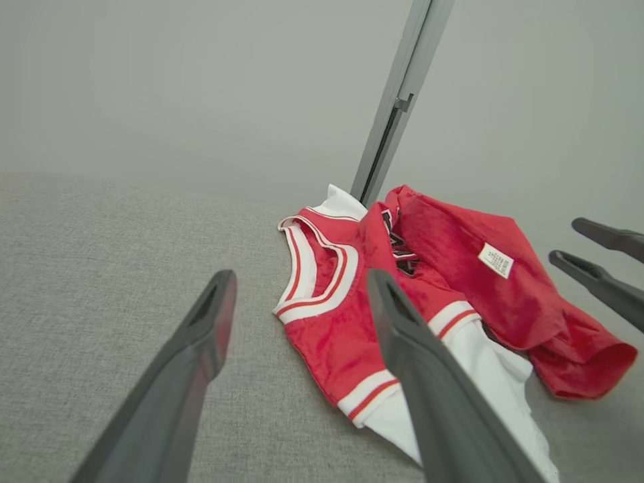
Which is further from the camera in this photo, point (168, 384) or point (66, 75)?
point (66, 75)

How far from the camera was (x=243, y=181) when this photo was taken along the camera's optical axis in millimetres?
706

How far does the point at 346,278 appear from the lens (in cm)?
25.7

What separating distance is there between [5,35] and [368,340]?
0.757m

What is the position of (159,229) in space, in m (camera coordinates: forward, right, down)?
(0.296, -0.149, -0.011)

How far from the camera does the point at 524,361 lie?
0.796 feet

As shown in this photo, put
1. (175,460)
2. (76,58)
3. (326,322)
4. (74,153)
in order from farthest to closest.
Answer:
(74,153) > (76,58) > (326,322) > (175,460)

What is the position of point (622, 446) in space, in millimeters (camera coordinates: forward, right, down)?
(216, 209, 142)

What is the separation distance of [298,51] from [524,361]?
586mm

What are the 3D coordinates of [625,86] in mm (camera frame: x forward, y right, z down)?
(686, 632, -324)

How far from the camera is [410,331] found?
0.255 ft

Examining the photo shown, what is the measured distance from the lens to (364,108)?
0.659m

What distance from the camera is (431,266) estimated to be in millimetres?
286

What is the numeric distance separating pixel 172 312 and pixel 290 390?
9.5 cm

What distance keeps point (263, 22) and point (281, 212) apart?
1.225ft

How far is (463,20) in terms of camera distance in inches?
23.56

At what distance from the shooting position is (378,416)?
172 mm

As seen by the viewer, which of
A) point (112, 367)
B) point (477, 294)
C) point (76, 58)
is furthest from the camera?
point (76, 58)

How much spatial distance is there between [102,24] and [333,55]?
0.391 meters

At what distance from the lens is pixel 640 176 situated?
0.805 m

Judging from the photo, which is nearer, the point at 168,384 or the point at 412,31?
the point at 168,384

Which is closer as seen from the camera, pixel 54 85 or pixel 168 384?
pixel 168 384

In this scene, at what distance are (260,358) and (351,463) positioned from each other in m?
0.077
